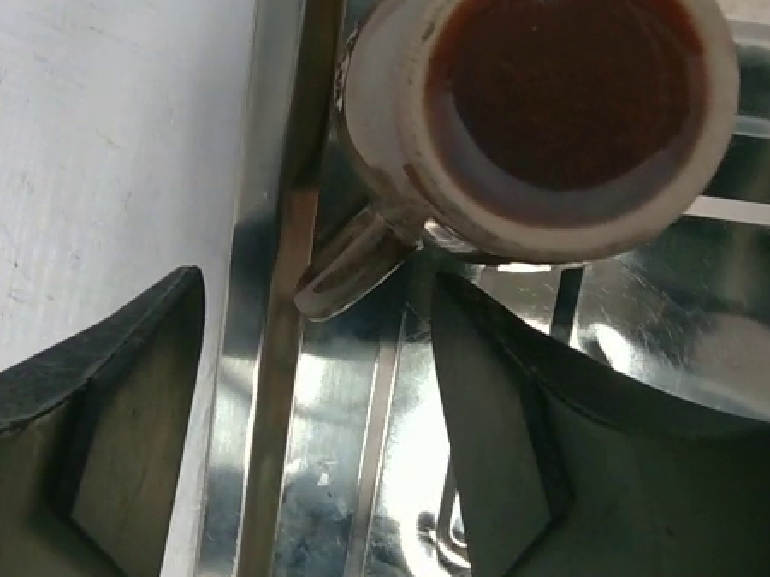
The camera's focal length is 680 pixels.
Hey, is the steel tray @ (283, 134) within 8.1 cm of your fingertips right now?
yes
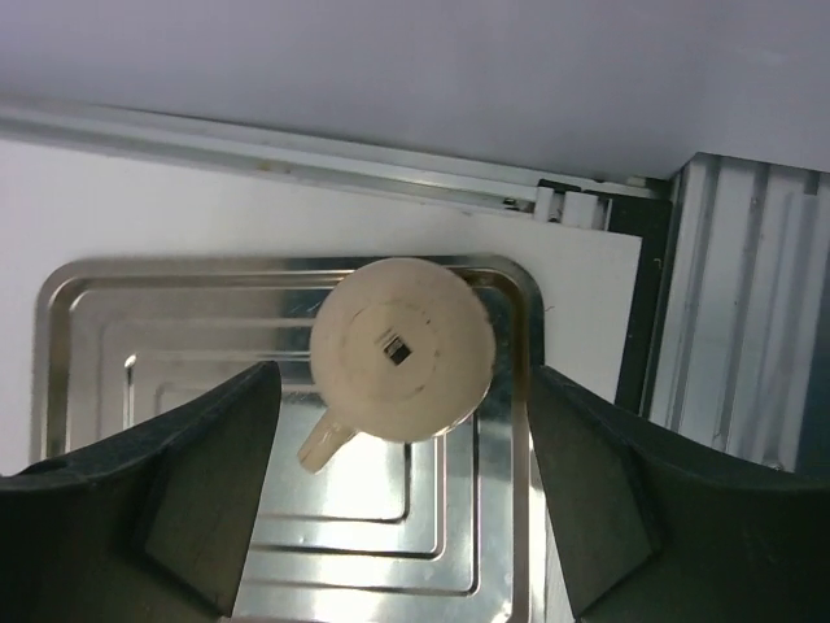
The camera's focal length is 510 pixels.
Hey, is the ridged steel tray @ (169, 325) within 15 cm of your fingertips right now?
no
